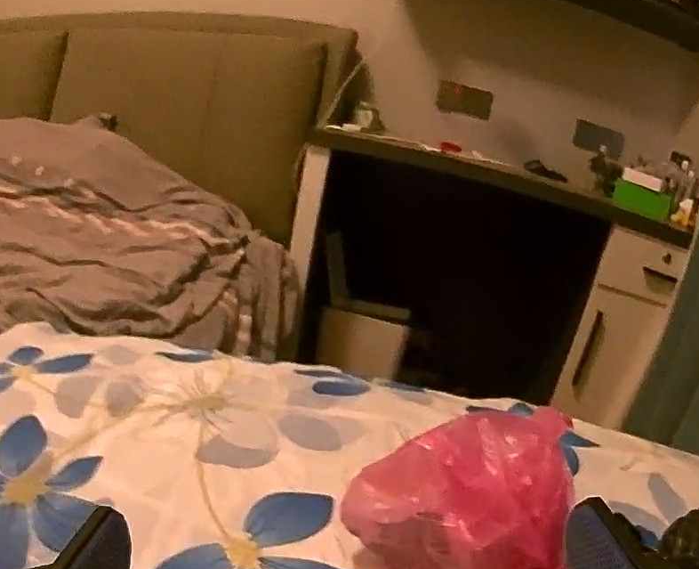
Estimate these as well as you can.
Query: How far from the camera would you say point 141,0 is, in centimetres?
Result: 158.5
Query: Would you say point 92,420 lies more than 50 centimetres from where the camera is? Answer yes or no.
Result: no
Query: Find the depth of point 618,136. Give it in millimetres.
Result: 1590
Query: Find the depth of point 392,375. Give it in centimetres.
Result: 146.9
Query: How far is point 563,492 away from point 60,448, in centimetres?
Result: 24.3
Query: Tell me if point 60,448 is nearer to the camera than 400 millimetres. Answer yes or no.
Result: yes
